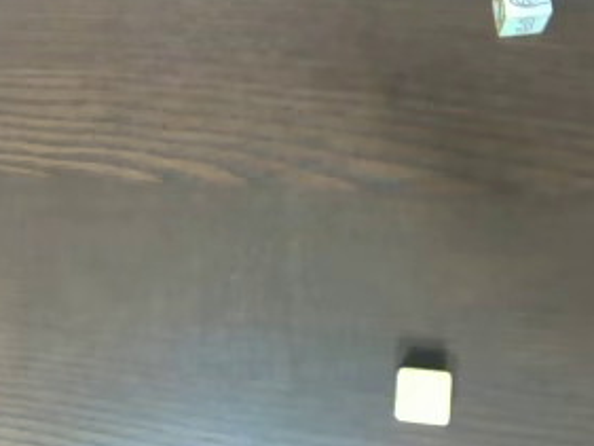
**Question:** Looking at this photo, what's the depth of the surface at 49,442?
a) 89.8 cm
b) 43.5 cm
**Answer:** b)

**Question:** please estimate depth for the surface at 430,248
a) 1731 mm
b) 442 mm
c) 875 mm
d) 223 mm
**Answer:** b)

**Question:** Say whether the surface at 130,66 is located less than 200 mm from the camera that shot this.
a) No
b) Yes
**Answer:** a)

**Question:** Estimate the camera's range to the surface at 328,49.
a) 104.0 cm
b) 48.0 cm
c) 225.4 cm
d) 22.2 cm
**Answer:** b)

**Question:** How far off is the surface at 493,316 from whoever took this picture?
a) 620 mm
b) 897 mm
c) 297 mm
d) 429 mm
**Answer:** d)

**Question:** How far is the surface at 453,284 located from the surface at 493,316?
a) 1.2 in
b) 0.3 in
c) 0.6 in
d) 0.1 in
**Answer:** a)

